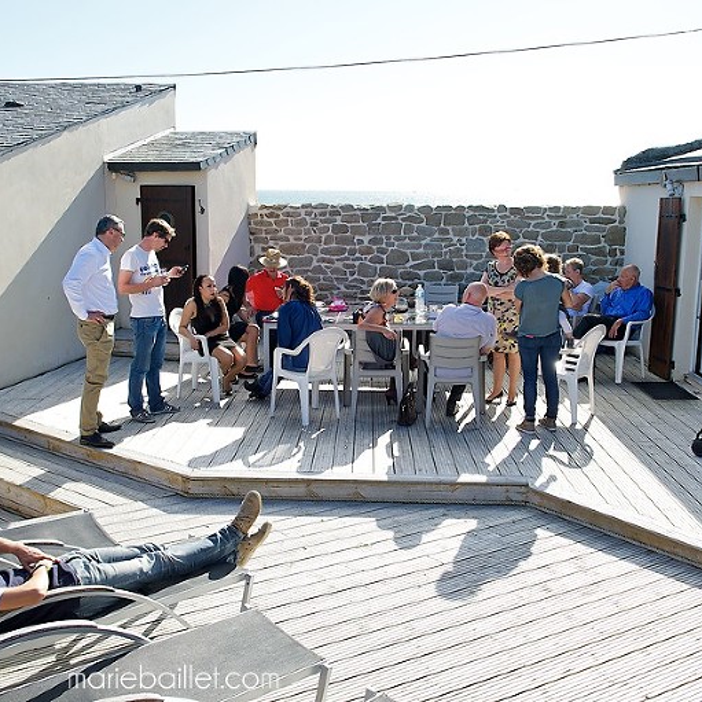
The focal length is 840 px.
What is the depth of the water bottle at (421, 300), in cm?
785.5
